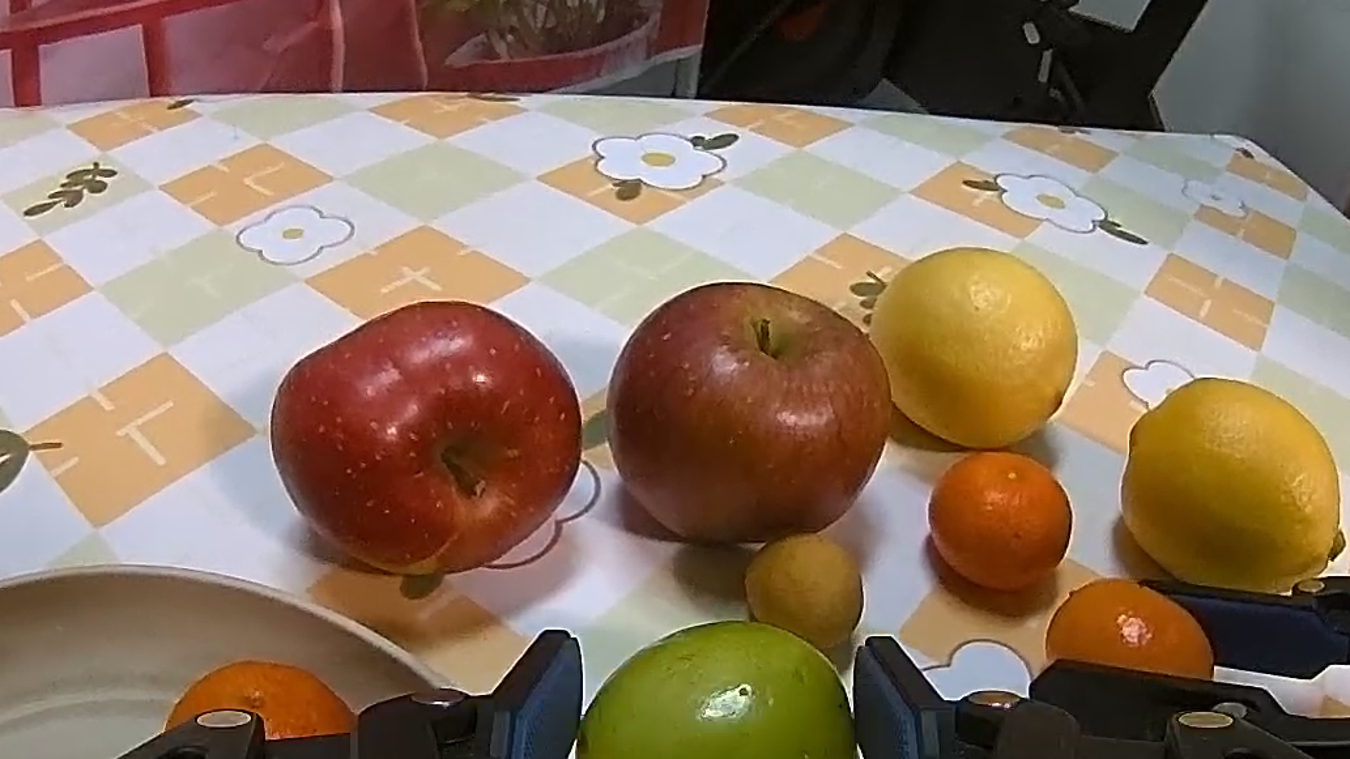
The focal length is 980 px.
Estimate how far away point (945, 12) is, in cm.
121.2
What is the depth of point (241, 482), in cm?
23.9
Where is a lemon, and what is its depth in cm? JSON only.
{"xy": [1229, 476], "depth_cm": 22.2}
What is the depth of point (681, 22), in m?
1.277
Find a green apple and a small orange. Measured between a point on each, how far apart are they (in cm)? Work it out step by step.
Green apple: pixel (720, 741), depth ≈ 14.0 cm
Small orange: pixel (996, 511), depth ≈ 23.1 cm
Difference in the image plane ≈ 7.2 cm
Depth difference = 23.1 - 14.0 = 9.1 cm
Distance = √(difference in the image plane² + depth difference²) = √(7.2² + 9.1²) = 11.6 cm
